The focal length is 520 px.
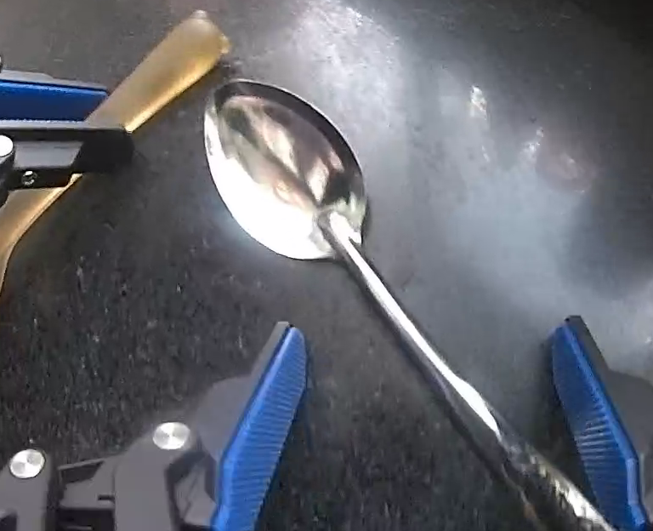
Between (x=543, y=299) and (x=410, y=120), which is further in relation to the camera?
(x=410, y=120)

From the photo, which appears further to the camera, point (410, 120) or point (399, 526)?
point (410, 120)

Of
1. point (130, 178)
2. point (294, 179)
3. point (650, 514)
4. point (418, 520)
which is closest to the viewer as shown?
point (650, 514)

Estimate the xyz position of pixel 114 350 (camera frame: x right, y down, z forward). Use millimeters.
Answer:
(-64, 26, 145)

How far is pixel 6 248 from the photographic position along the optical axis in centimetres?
16.1

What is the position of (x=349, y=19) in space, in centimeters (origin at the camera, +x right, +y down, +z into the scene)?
(0.6, -8.6, 17.0)

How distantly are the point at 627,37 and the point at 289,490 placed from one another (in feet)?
0.59

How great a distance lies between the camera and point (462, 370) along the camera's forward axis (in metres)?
0.12

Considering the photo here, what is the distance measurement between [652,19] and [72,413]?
0.780 feet

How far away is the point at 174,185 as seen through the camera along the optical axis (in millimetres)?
159

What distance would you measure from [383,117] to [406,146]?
0.043ft

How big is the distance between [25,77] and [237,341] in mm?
113

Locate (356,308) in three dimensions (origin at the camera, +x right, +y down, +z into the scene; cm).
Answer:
(0.8, 1.1, 13.5)

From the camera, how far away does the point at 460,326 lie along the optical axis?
128 mm

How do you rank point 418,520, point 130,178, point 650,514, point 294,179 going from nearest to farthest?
1. point 650,514
2. point 418,520
3. point 294,179
4. point 130,178

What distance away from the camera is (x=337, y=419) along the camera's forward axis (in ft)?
0.42

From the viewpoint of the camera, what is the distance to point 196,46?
16.8 centimetres

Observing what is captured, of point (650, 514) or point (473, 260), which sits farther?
point (473, 260)

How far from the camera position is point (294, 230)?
0.468ft

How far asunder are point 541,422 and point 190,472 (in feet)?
0.27

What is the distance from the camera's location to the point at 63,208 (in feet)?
0.55

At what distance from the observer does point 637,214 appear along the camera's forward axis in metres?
0.13

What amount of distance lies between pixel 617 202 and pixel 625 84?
0.148 ft
